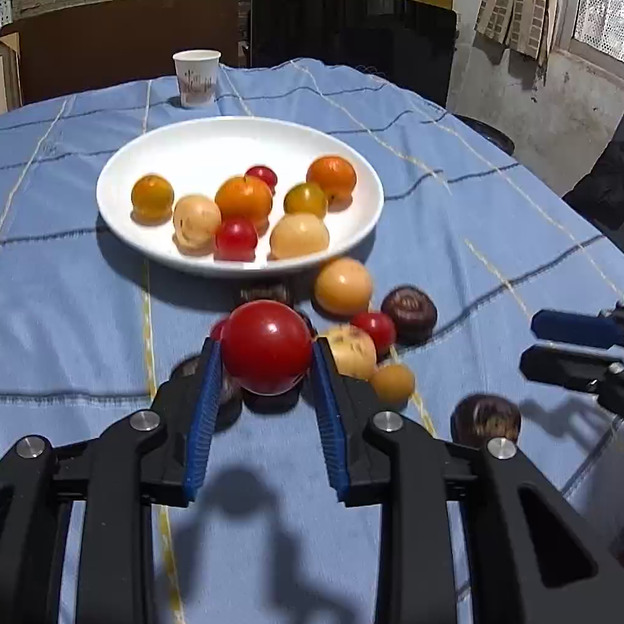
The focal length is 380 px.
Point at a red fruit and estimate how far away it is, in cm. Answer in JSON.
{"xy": [266, 353], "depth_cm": 10.8}
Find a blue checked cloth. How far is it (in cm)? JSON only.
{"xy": [34, 294], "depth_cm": 25.6}
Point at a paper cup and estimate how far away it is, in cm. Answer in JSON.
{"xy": [196, 78], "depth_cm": 51.1}
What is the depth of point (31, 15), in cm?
97.6
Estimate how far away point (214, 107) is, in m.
0.554
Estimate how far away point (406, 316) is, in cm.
24.0
